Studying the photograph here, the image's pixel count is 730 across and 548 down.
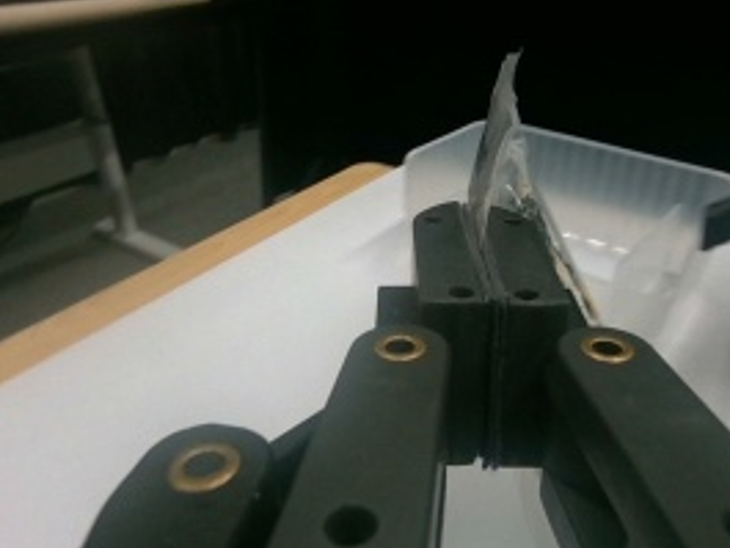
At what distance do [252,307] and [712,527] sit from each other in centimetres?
43.4

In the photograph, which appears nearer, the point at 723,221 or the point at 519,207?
the point at 519,207

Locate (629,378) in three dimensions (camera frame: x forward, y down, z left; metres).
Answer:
(0.068, 0.012, -0.031)

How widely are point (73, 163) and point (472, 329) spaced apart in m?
1.838

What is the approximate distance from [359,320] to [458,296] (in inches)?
14.18

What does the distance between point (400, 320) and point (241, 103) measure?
106.37 inches

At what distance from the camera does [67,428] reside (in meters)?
0.367

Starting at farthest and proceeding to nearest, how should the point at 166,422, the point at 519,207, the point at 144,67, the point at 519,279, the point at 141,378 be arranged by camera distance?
the point at 144,67 → the point at 141,378 → the point at 166,422 → the point at 519,207 → the point at 519,279

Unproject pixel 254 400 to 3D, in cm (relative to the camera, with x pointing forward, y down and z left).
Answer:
(38.0, 7.9, 6.7)

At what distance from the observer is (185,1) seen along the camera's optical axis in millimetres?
1270

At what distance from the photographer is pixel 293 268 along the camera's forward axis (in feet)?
1.687

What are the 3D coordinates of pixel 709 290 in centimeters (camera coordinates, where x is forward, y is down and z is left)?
(46.0, 1.3, -28.1)

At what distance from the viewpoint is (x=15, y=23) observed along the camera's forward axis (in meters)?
1.076

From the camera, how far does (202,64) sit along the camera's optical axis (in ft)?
8.018

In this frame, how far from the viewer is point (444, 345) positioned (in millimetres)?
77

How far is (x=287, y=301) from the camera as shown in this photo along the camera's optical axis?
47.1 centimetres

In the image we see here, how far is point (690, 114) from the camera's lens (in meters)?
0.809

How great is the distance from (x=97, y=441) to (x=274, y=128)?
1311mm

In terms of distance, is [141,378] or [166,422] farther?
[141,378]

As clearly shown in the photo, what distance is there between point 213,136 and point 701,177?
240.2cm

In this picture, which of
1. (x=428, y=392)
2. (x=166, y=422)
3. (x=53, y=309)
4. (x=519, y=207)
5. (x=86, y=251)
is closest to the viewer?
(x=428, y=392)

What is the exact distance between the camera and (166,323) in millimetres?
452

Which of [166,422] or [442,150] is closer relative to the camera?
[166,422]
